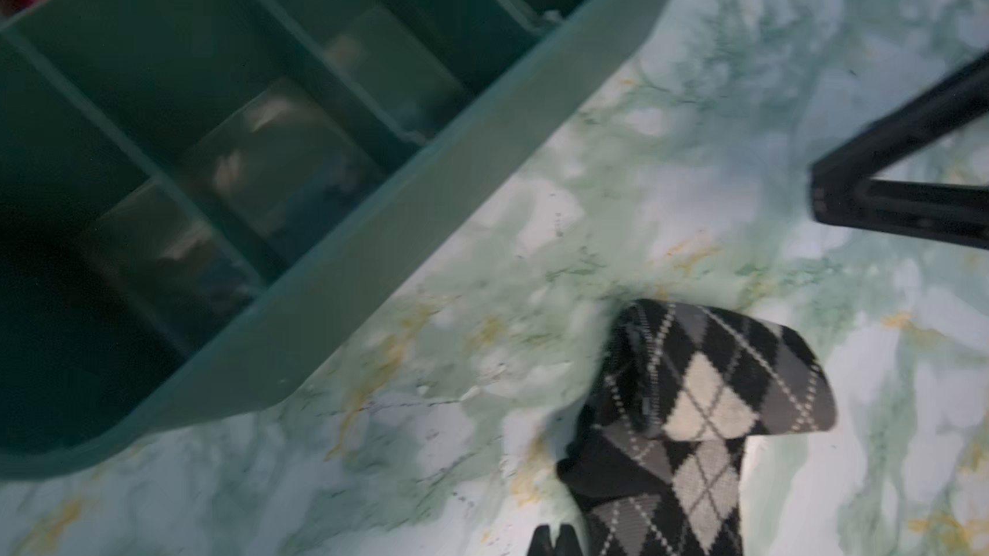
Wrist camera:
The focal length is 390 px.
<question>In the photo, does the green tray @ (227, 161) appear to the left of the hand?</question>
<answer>yes</answer>
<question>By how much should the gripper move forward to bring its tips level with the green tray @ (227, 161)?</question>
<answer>~0.132 metres</answer>
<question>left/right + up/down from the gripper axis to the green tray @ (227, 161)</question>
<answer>left 0.147 metres; up 0.069 metres</answer>
